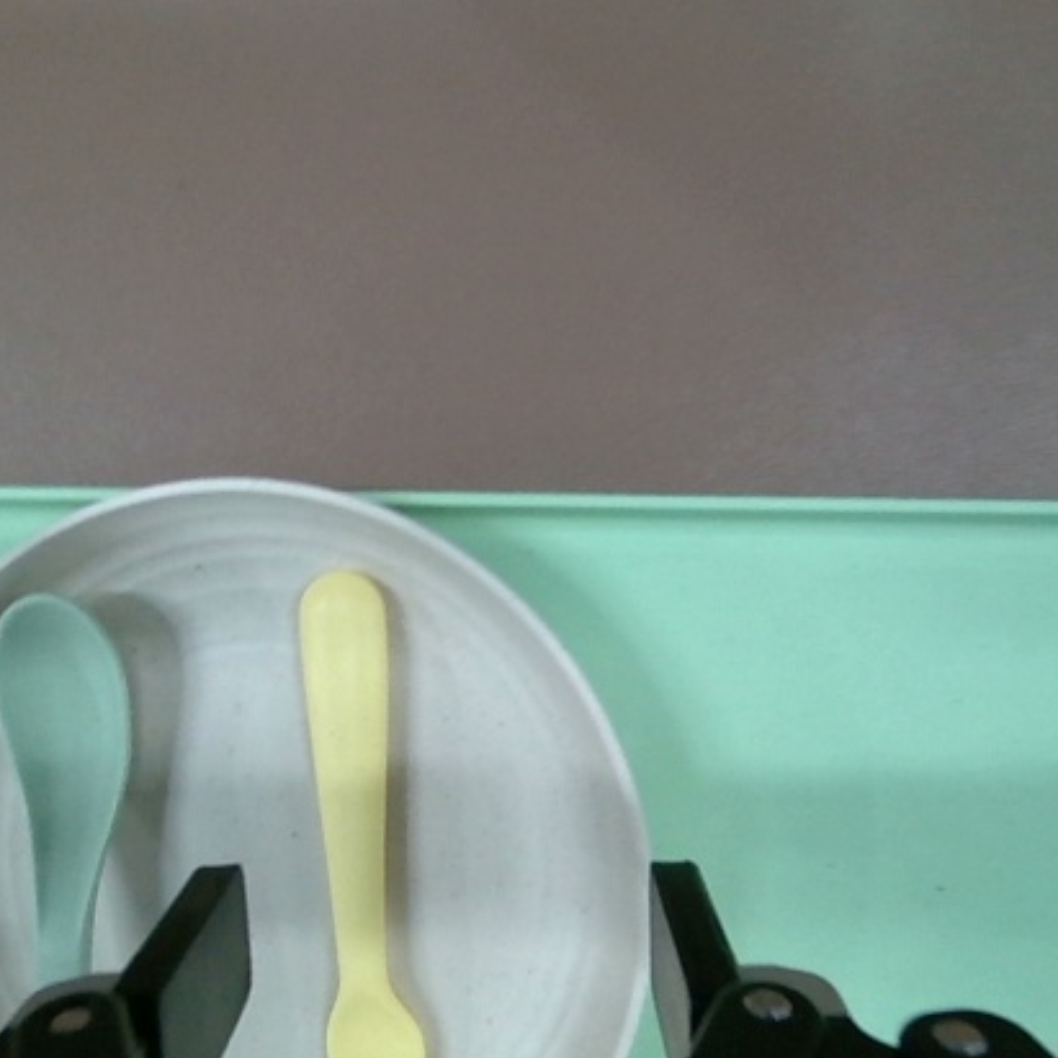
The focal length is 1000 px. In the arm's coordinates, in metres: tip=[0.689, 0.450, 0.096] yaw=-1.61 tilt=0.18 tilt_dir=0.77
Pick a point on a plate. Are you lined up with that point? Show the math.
Plate: pixel (510, 770)
Going straight down, the gripper lands at: (513, 782)
Gap right in the picture ≈ 0.000 m
Gap up in the picture ≈ 0.003 m
Picture right, in the arm's axes = (cos(yaw), sin(yaw)) = (cos(-1.61), sin(-1.61)) = (-0.039, -0.999)
Picture up, in the arm's axes = (-sin(yaw), cos(yaw)) = (0.999, -0.039)
Move = gap right × picture right + gap up × picture up = 0.000 × (-0.039, -0.999) + 0.003 × (0.999, -0.039) = (0.003, 0.000) m
Target = tip + move = (0.689, 0.450) + (0.003, 0.000) = (0.692, 0.450) m
Distance to move = √(0.003² + 0.000²) = 0.003 m
Lined up (within 0.02 m)? 0.003 < 0.02, so yes
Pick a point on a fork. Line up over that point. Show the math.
Fork: pixel (351, 819)
Going straight down, the gripper lands at: (513, 782)
Gap right in the picture ≈ -0.040 m
Gap up in the picture ≈ -0.008 m
Picture right, in the arm's axes = (cos(yaw), sin(yaw)) = (cos(-1.61), sin(-1.61)) = (-0.039, -0.999)
Picture up, in the arm's axes = (-sin(yaw), cos(yaw)) = (0.999, -0.039)
Move = gap right × picture right + gap up × picture up = -0.040 × (-0.039, -0.999) + (-0.008) × (0.999, -0.039) = (-0.006, 0.040) m
Target = tip + move = (0.689, 0.450) + (-0.006, 0.040) = (0.683, 0.490) m
Distance to move = √((-0.006)² + 0.040²) = 0.040 m
Lined up already (within 0.02 m)? 0.040 ≥ 0.02, so no
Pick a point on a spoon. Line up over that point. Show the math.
Spoon: pixel (63, 755)
Going straight down, the gripper lands at: (513, 782)
Gap right in the picture ≈ -0.111 m
Gap up in the picture ≈ 0.009 m
Picture right, in the arm's axes = (cos(yaw), sin(yaw)) = (cos(-1.61), sin(-1.61)) = (-0.039, -0.999)
Picture up, in the arm's axes = (-sin(yaw), cos(yaw)) = (0.999, -0.039)
Move = gap right × picture right + gap up × picture up = -0.111 × (-0.039, -0.999) + 0.009 × (0.999, -0.039) = (0.013, 0.111) m
Target = tip + move = (0.689, 0.450) + (0.013, 0.111) = (0.702, 0.561) m
Distance to move = √(0.013² + 0.111²) = 0.112 m
Lined up already (within 0.02 m)? 0.112 ≥ 0.02, so no
